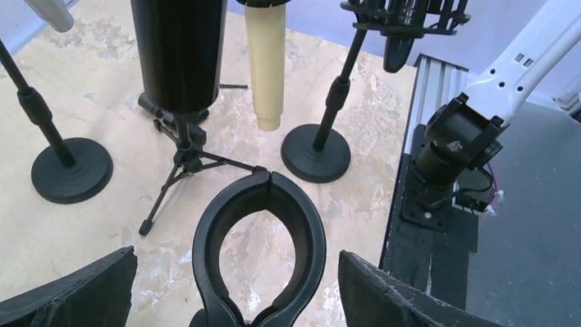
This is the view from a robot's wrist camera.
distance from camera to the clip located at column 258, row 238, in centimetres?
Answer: 48.3 cm
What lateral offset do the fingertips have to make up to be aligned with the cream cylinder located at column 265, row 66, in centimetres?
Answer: Right: 1.7 cm
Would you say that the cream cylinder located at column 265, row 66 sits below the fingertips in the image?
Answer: No
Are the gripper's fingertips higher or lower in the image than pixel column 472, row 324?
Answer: Higher
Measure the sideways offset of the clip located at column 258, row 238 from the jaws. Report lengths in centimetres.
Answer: Right: 1.1 cm
